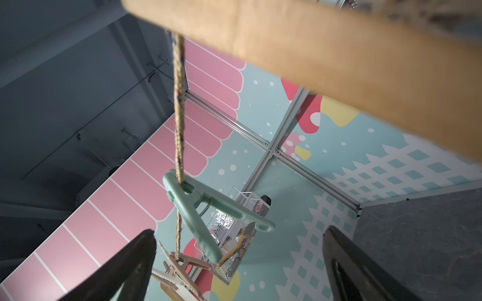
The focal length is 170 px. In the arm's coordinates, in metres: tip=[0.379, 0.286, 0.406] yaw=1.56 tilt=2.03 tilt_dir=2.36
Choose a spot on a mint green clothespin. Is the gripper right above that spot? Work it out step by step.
Mint green clothespin: at (186, 197)
Going straight down, the gripper lands at: (238, 241)
Error right in the image: about 0.000 m
Error up in the image: about -0.001 m
Image right, in the arm's axes = (cos(yaw), sin(yaw)) = (cos(1.56), sin(1.56)) = (0.011, 1.000)
Image up, in the arm's axes = (-sin(yaw), cos(yaw)) = (-1.000, 0.011)
Move = error right * image right + error up * image up = 0.000 * (0.011, 1.000) + (-0.001) * (-1.000, 0.011) = (0.001, 0.000) m
New position = tip + move = (0.379, 0.286) + (0.001, 0.000) = (0.380, 0.286) m
Distance to move = sqrt(0.001^2 + 0.000^2) = 0.001 m
Lined up (within 0.02 m)? 0.001 < 0.02, so yes
